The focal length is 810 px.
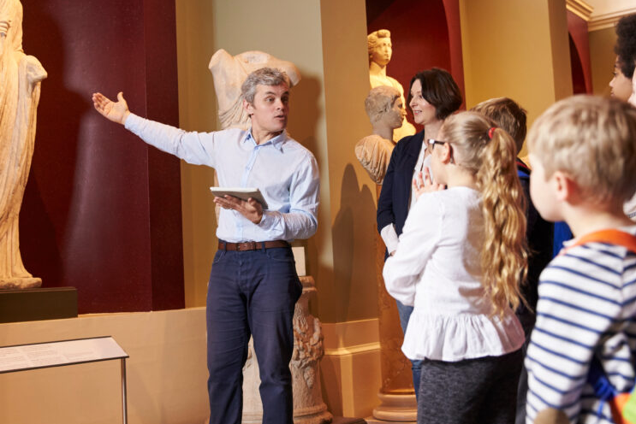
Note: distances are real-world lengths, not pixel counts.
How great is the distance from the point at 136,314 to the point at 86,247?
2.41ft

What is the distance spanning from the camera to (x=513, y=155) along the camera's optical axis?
2.25 m

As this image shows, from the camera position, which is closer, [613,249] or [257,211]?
[613,249]

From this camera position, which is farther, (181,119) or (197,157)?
(181,119)

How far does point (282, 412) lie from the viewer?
3.36 metres

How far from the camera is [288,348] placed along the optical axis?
3.44 m

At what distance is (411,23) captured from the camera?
824cm

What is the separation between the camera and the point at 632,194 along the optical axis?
4.88ft

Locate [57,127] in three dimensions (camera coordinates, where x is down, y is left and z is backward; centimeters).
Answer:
(-53, 162, -498)

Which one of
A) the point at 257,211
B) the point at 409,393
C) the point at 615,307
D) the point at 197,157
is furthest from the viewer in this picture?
the point at 409,393

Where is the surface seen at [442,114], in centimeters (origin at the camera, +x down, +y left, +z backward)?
(-46, -58, -376)

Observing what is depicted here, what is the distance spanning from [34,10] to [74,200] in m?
1.23

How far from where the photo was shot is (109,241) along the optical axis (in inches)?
191

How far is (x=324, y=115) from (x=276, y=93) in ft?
4.78

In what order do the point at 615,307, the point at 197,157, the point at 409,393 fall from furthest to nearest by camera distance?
1. the point at 409,393
2. the point at 197,157
3. the point at 615,307

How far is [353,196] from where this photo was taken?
16.8 feet

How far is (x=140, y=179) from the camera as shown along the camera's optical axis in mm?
4764

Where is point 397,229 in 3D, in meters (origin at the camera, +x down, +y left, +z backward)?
(0.09, -0.39, -4.01)

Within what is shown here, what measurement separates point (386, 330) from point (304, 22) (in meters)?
2.01

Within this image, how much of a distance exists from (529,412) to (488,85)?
743cm

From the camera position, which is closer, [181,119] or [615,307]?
[615,307]

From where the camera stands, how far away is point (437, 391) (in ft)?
6.83

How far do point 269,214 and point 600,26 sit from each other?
30.9ft
